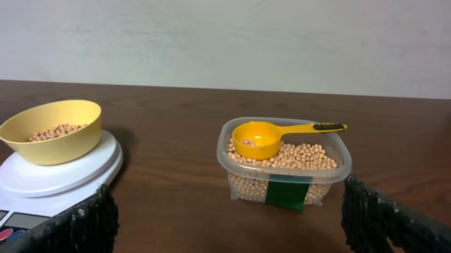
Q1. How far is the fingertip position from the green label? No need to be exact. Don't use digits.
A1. Twenty centimetres.

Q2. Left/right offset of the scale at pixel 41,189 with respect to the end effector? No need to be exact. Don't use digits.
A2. Left: twenty-one centimetres.

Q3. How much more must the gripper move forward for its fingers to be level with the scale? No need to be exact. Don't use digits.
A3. Fourteen centimetres.

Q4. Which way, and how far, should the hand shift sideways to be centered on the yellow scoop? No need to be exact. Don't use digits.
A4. Right: six centimetres.

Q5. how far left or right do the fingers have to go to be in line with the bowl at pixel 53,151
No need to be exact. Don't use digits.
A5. Left: twenty-one centimetres.

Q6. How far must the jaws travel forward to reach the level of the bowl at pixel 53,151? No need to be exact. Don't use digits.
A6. Sixteen centimetres.

